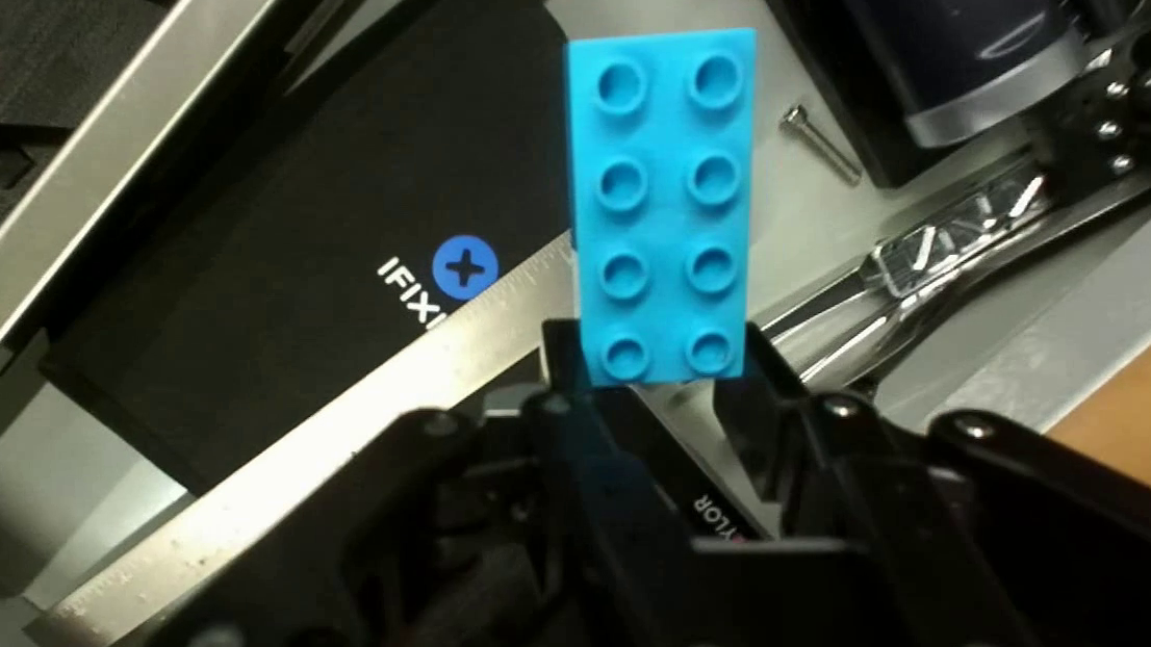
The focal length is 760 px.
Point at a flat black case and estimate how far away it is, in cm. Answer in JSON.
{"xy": [266, 252], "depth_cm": 26.8}
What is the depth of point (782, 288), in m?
0.271
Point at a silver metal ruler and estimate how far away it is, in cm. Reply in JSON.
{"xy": [298, 449], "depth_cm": 27.3}
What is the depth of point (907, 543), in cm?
8.6
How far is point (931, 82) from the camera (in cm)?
19.8
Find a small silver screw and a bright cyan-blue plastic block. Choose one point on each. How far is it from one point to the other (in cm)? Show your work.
Small silver screw: at (821, 141), depth ≈ 25.5 cm
Bright cyan-blue plastic block: at (667, 210), depth ≈ 14.0 cm
Offset across the image ≈ 8.5 cm
Depth offset = 25.5 - 14.0 = 11.5 cm
Distance = √(offset across the image² + depth offset²) = √(8.5² + 11.5²) = 14.3 cm
